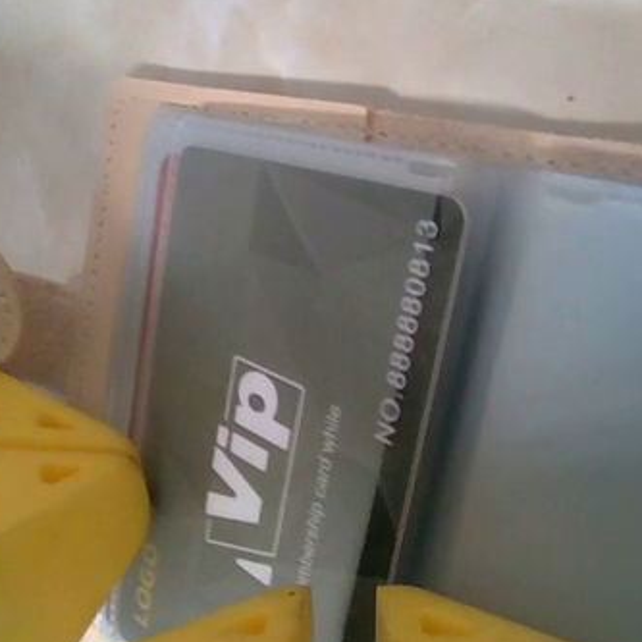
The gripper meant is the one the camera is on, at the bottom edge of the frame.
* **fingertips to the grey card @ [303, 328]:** 1.5 inches
